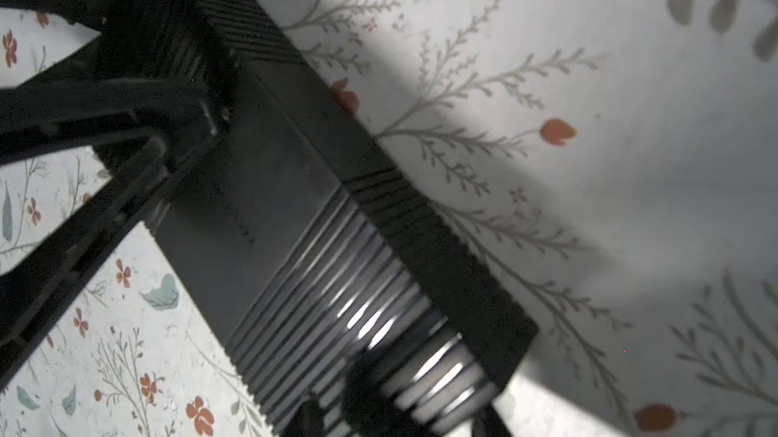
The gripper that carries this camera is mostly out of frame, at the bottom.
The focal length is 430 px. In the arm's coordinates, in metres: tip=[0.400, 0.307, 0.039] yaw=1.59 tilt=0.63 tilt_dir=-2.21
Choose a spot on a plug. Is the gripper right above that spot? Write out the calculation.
Plug: at (379, 419)
Where the gripper would land: (391, 425)
Error right in the image ≈ -0.003 m
Error up in the image ≈ 0.001 m
Image right, in the arm's axes = (cos(yaw), sin(yaw)) = (cos(1.59), sin(1.59)) = (-0.019, 1.000)
Image up, in the arm's axes = (-sin(yaw), cos(yaw)) = (-1.000, -0.019)
Move = error right × image right + error up × image up = -0.003 × (-0.019, 1.000) + 0.001 × (-1.000, -0.019) = (-0.001, -0.003) m
Target = tip + move = (0.400, 0.307) + (-0.001, -0.003) = (0.399, 0.304) m
Distance to move = √((-0.001)² + (-0.003)²) = 0.003 m
Lined up (within 0.02 m)? 0.003 < 0.02, so yes
